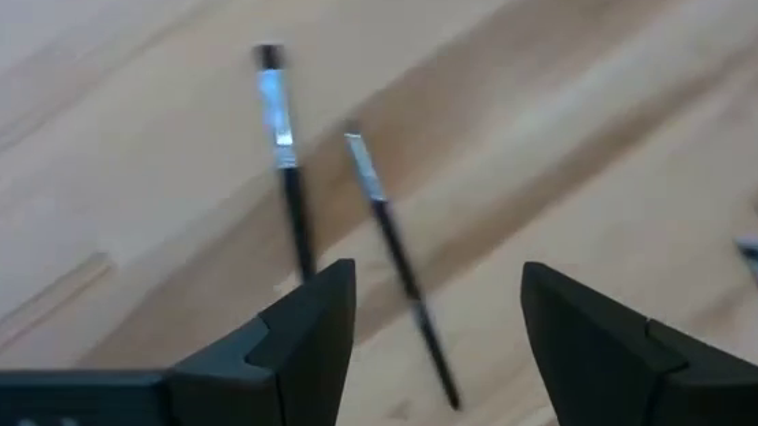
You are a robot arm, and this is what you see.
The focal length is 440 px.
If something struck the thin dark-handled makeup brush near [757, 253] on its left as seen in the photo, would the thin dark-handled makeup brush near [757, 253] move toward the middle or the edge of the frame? the edge
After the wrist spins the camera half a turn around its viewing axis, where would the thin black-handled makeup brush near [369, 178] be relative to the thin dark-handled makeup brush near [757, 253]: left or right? right
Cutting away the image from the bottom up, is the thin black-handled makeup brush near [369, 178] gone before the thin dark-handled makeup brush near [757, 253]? no
